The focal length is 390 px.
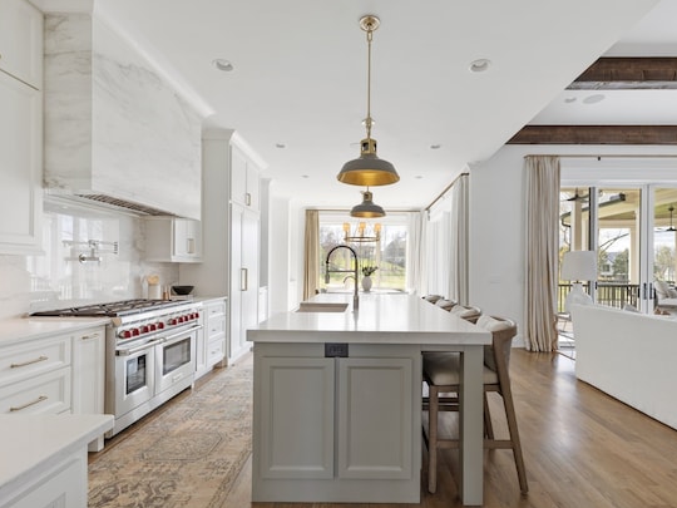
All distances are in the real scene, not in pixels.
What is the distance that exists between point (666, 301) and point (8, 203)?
7560 mm

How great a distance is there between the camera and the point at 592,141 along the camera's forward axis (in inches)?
220

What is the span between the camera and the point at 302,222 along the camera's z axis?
985 cm

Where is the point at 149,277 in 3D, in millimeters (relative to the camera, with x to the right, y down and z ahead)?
(-1848, 235, 3994)

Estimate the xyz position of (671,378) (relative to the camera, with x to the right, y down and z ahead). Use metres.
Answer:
(2.49, 0.93, 2.81)

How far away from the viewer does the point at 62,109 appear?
2.62 metres

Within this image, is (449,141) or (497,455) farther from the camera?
(449,141)

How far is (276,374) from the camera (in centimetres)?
197

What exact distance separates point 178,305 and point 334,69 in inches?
93.8

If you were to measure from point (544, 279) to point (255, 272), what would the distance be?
4.13 meters

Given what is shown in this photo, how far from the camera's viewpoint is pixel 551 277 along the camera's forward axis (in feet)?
18.1

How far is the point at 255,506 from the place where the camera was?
6.47 ft

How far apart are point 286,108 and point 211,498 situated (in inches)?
127

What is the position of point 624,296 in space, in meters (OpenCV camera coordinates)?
(4.34, 0.64, 5.73)

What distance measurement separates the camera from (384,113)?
393cm

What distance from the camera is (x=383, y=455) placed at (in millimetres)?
1941

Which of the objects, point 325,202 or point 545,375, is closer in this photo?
point 545,375

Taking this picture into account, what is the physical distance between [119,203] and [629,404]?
4634 mm

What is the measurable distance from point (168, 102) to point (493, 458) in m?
3.71

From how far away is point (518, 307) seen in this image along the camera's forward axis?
5.71 meters

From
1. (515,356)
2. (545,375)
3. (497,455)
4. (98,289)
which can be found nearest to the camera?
(497,455)

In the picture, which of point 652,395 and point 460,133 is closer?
point 652,395

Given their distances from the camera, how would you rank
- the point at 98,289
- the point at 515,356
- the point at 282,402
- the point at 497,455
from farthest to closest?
the point at 515,356
the point at 98,289
the point at 497,455
the point at 282,402
